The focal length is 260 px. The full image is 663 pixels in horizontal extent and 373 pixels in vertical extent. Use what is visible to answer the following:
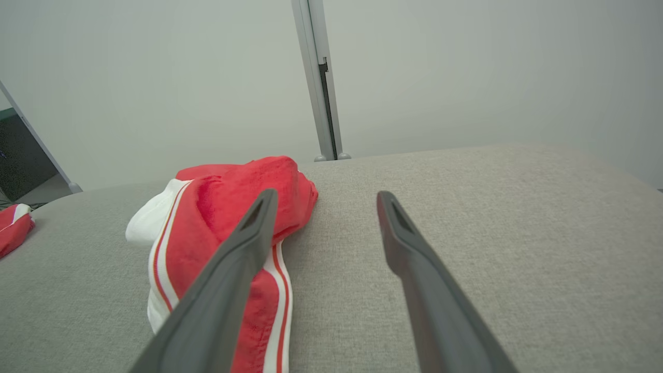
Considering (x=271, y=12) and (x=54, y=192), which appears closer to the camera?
(x=271, y=12)

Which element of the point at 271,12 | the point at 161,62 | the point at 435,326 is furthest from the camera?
the point at 161,62

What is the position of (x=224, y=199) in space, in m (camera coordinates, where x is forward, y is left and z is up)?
(0.180, 0.075, -0.011)

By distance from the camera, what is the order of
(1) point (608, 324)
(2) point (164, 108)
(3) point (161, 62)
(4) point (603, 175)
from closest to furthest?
(1) point (608, 324)
(4) point (603, 175)
(3) point (161, 62)
(2) point (164, 108)

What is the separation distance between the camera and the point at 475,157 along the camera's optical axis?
0.379 m

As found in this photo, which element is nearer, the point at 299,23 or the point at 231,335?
the point at 231,335

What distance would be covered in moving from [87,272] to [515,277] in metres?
0.434

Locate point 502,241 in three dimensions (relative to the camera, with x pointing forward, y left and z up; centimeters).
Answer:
(23.1, -15.9, -5.4)

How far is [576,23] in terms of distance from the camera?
1.664 feet

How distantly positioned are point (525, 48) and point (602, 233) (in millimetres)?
507

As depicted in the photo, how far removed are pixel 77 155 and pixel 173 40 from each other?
1.949 feet

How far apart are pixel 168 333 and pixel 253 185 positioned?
14.3cm

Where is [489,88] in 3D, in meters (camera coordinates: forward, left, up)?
(0.597, -0.381, 0.228)

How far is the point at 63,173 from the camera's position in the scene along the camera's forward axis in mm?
896

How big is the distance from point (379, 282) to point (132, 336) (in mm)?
211

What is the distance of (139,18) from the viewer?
60.2cm

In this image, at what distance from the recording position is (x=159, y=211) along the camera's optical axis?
0.660 feet

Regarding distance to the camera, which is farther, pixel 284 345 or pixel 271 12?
pixel 271 12

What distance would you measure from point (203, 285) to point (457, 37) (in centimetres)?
67.8

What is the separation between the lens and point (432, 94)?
0.621 m

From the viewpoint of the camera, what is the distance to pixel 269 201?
0.312 ft

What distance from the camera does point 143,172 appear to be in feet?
2.788

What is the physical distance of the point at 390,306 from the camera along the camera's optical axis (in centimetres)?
19.4
